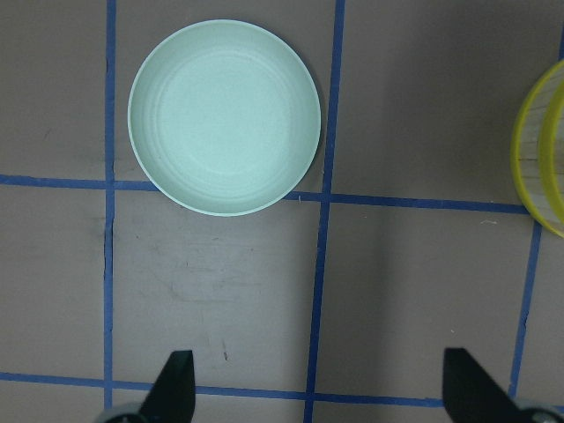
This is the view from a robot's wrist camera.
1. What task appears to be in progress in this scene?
No specific task is evident, as the gripper is positioned above the surface and is not visibly holding anything.
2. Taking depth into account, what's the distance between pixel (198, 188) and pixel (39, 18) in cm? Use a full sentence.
The estimated distance from pixel (39, 18) to pixel (198, 188) is 24.8cm.
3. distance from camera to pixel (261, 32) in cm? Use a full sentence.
The camera sees pixel (261, 32) at a depth of 41.4cm.
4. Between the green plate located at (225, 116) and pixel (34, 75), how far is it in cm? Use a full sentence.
The distance of pixel (34, 75) from the green plate located at (225, 116) is about 21.3cm.
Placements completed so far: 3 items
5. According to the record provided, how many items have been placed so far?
According to the record, 3 items have been placed so far.
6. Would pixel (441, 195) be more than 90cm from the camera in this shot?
No
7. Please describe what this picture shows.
The picture shows a pale green plate and a partly visible yellow round object on a grey surface marked with a grid of blue lines, with two dark gripper fingers at the lower edge.
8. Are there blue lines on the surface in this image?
Yes, blue lines form a grid on the surface.
